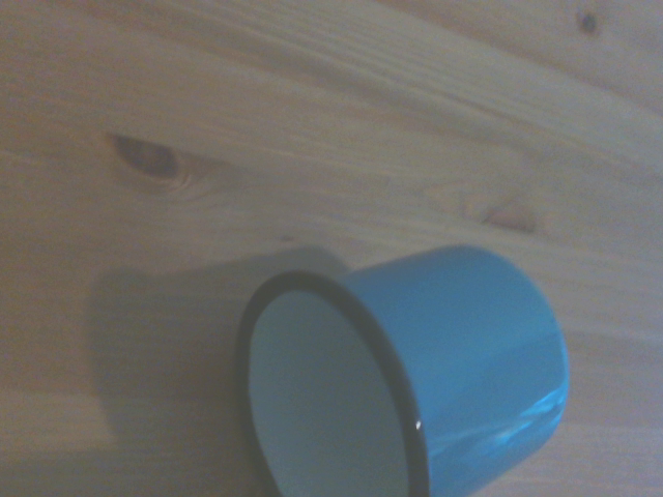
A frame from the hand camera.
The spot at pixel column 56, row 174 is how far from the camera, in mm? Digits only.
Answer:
222
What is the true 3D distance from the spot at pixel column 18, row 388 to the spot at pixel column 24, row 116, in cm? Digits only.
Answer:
9.5
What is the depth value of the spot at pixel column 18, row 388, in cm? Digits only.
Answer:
19.7
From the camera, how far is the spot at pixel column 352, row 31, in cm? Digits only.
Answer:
31.1
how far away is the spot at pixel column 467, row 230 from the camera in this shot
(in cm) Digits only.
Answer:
31.1
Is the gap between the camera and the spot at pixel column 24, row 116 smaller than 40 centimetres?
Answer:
yes
